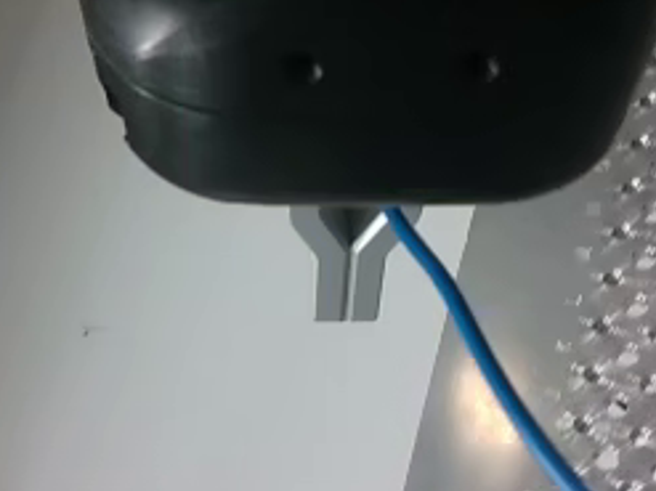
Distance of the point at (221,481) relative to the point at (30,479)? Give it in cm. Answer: approx. 37.0 centimetres
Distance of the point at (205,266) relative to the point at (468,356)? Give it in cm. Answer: approx. 100.0 centimetres
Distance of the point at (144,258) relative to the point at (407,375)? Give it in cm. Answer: approx. 52.7 centimetres
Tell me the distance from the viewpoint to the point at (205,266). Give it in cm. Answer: approx. 130.0 centimetres
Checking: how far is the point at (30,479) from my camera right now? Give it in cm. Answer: approx. 129.4 centimetres
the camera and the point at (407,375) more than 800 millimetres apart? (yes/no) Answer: yes
